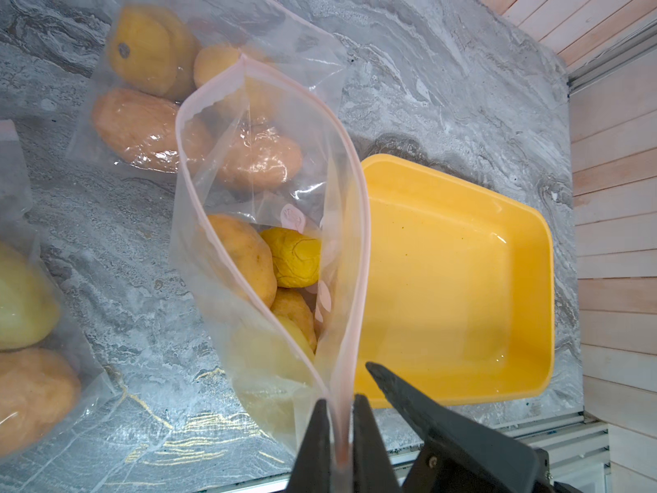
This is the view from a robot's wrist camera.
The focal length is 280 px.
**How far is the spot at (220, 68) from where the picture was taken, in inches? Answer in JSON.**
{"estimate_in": 9.2}

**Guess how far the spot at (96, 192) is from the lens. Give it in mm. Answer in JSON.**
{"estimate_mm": 259}

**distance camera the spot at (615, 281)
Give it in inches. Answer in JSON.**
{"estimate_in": 21.0}

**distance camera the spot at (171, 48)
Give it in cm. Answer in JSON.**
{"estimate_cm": 22.8}

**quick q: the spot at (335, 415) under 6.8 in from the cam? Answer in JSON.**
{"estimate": true}

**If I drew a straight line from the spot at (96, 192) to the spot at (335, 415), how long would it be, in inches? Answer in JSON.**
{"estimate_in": 11.3}

